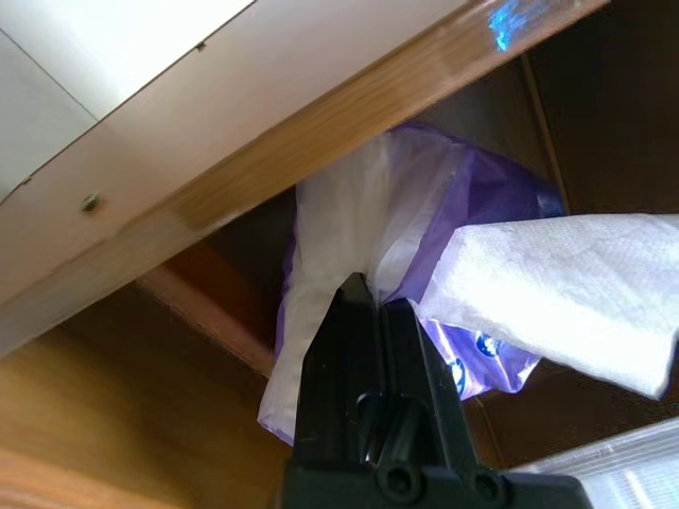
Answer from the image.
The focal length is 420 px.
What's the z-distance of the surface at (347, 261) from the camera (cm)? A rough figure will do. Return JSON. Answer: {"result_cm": 12}
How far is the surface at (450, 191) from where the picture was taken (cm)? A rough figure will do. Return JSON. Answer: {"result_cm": 11}
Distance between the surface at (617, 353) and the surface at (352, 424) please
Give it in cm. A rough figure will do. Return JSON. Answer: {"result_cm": 8}
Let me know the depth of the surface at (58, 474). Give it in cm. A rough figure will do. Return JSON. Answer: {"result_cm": 17}
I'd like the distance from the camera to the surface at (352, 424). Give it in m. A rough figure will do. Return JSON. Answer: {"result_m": 0.07}
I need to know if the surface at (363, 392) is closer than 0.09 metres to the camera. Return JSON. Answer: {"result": true}
